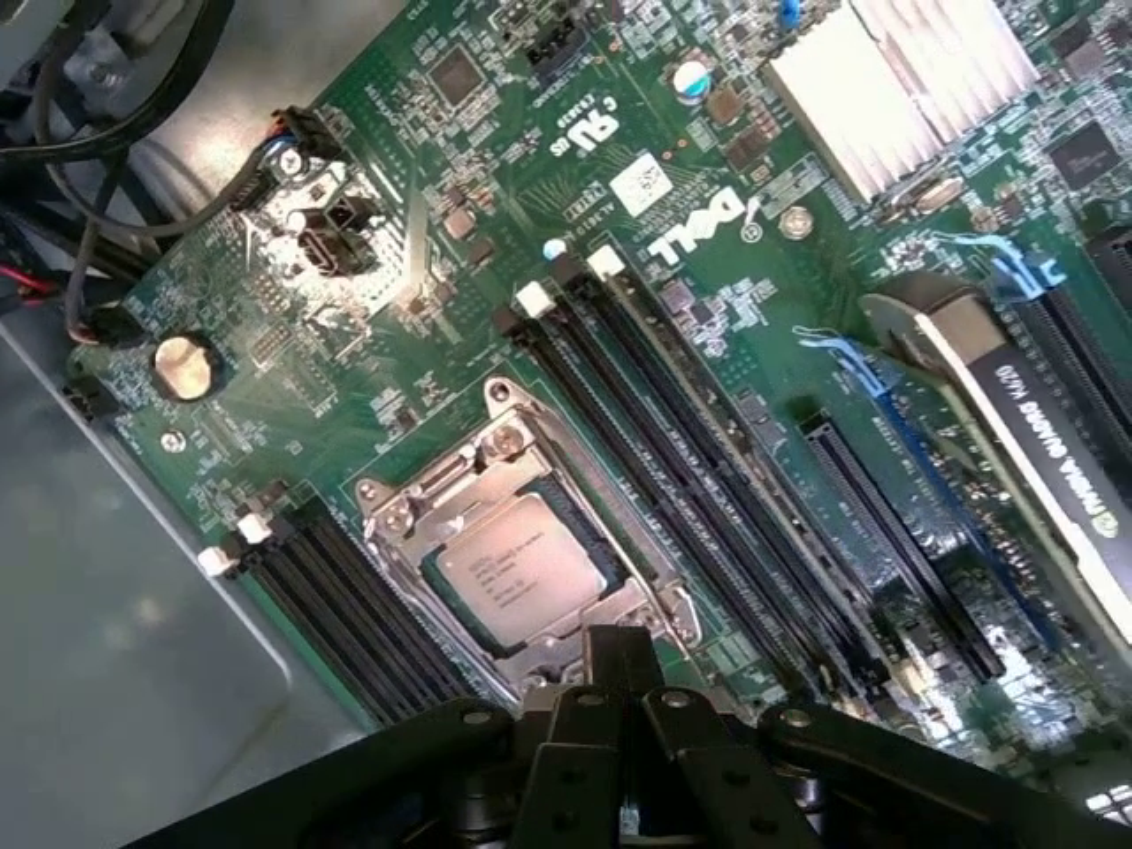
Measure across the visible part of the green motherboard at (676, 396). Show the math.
Real size ≈ 29.5 cm
Edges: (76, 396), (1074, 396)
Size in the image = 1074 - 76 = 998 px
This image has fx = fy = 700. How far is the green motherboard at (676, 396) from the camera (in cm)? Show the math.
Distance = focal length * real size / size in the image = 700 * 29.5 / 998 = 20.7 cm
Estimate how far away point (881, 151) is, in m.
0.165
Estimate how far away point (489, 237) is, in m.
0.196
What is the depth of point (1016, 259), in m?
0.160
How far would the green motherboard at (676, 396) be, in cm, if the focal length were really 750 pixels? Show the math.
Distance = focal length * real size / size in the image = 750 * 29.5 / 998 = 22.2 cm
